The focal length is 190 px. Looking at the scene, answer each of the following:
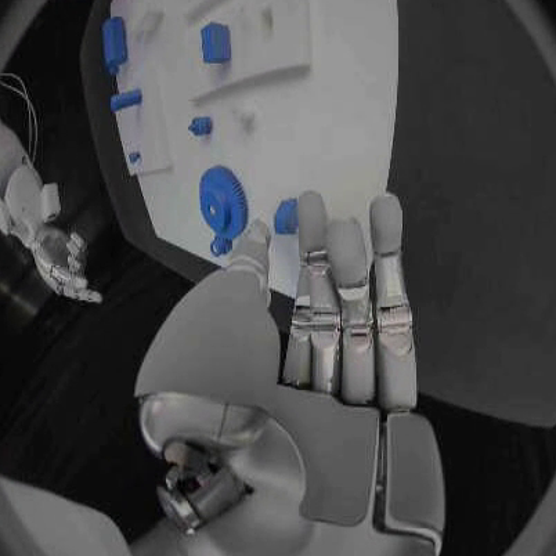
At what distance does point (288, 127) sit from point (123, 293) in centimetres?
124.3

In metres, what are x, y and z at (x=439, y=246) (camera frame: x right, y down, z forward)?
(0.114, -0.018, 0.104)

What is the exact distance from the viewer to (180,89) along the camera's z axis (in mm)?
136

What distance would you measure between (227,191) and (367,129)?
0.120 metres

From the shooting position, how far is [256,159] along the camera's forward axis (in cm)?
14.5

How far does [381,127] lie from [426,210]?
2.08 inches

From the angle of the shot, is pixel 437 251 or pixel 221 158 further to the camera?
pixel 221 158

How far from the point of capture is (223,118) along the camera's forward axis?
138 mm

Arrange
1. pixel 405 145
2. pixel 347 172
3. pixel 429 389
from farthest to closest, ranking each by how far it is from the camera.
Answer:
1. pixel 429 389
2. pixel 347 172
3. pixel 405 145

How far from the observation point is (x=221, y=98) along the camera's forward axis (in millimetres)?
129

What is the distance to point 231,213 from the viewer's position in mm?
173

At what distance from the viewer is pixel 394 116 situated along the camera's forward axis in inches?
3.36

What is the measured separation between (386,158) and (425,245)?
0.186 ft

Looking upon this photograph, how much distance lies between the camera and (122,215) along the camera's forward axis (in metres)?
0.380

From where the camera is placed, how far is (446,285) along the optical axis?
11.1cm

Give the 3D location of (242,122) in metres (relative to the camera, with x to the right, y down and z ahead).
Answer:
(-0.028, -0.099, 0.131)

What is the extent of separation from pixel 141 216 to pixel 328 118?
376 mm

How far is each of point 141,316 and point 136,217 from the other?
25.79 inches

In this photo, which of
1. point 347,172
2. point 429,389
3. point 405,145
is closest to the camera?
point 405,145

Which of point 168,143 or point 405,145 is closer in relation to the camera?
point 405,145

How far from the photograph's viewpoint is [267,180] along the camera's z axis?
150 mm

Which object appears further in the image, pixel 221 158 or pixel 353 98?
pixel 221 158

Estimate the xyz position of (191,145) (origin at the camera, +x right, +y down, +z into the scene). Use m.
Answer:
(-0.090, -0.110, 0.168)
